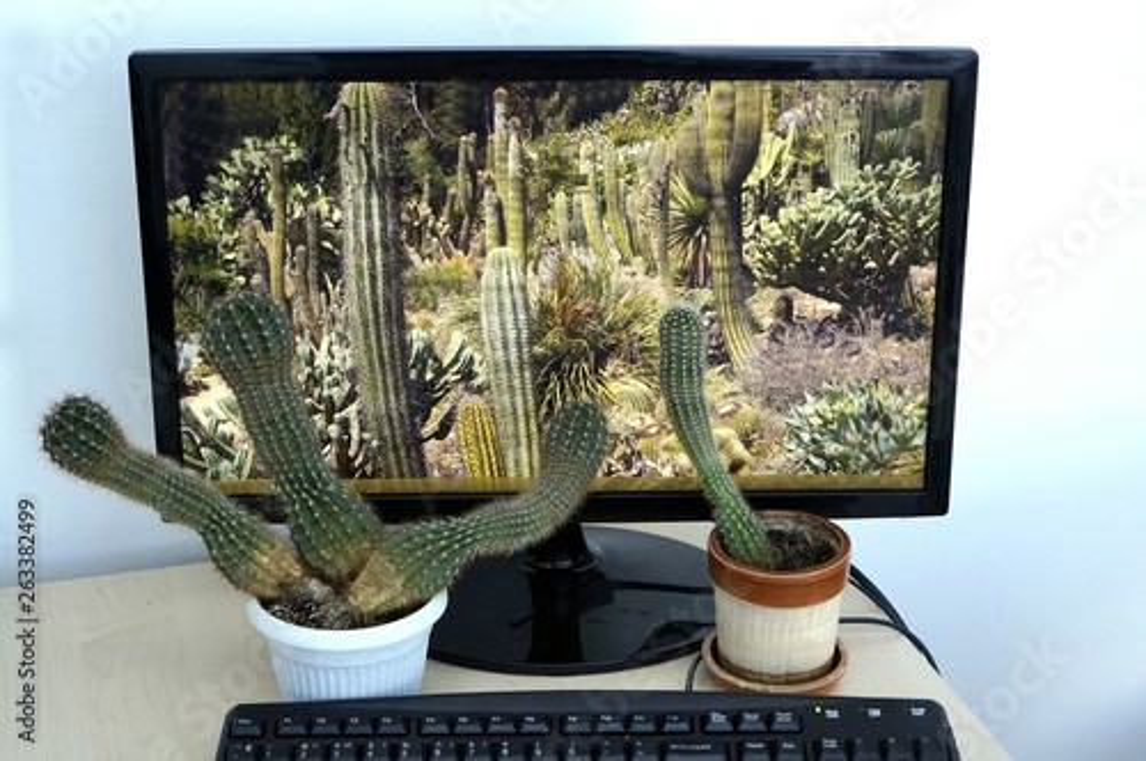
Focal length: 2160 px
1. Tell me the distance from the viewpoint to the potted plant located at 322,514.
Around 1.31 m
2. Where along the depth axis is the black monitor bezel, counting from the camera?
Around 1.37 m
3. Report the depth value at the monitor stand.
Around 1.48 m
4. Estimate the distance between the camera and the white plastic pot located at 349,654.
Around 1.32 m
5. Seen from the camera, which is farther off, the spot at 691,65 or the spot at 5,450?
The spot at 5,450
